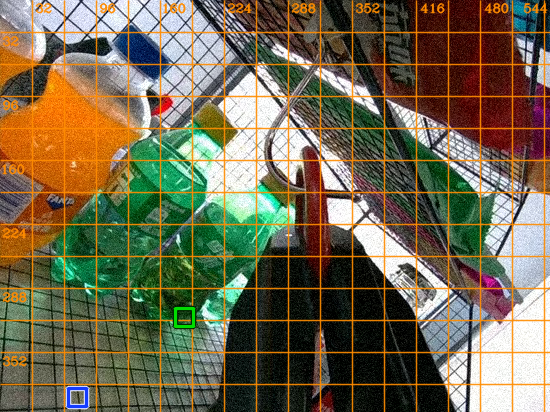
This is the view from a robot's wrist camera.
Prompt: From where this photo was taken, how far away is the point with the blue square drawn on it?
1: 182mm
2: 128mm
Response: 1

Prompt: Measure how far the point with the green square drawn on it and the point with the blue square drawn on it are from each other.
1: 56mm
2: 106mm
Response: 2

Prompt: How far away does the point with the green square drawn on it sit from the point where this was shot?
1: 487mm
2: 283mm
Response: 2

